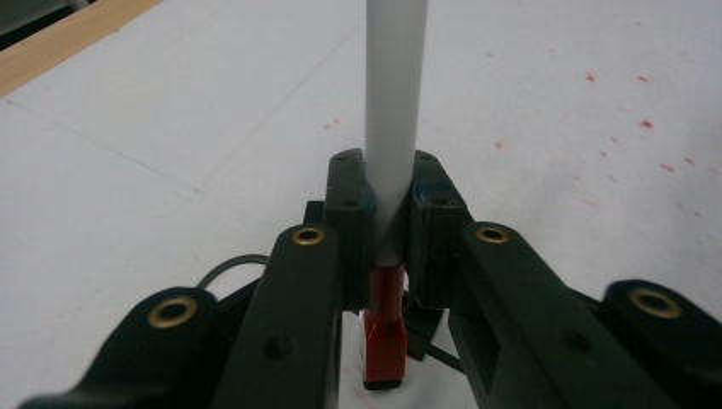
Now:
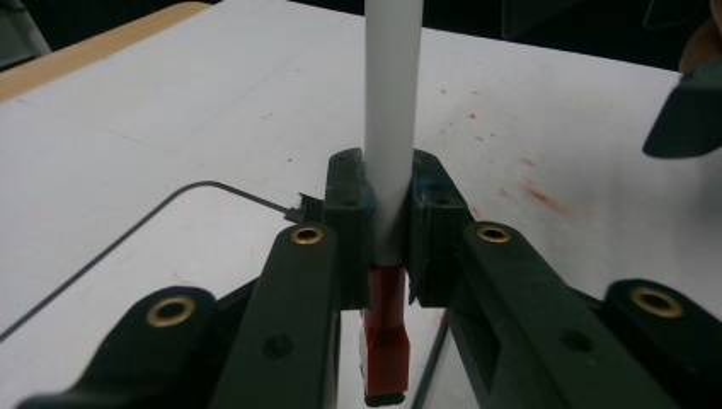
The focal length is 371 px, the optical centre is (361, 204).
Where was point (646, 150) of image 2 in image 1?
moved
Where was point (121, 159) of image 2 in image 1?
[134, 201]
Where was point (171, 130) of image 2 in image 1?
[200, 150]
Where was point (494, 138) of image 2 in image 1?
[691, 166]
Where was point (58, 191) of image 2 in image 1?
[49, 260]
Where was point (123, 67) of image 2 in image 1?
[138, 45]
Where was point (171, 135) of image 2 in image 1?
[200, 159]
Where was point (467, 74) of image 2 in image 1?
[619, 43]
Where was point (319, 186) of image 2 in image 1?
hidden
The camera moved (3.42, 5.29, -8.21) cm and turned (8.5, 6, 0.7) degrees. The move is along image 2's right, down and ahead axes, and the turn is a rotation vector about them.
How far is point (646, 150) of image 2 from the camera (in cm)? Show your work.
Same point in image 1: it moved, so can't triangulate
Depth ≈ 8.9 cm
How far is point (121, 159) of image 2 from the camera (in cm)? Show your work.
Same point in image 1: (134, 201)
Lens distortion: small
With the camera's turn undone = (134, 201) rotated by (-8.5, -6, -0.7) degrees = (74, 262)
Disparity in y = 262 - 159 = 103 px
Pixels from centre = 262 - 204 = 58 px
Depth = (focal length × move down - pixels from centre × move ahead) / disparity = (371 × 5.29 - 58 × (-8.21)) / 103 = (1962.59 - (-476.18)) / 103 = 2438.77 / 103 = 23.7 cm
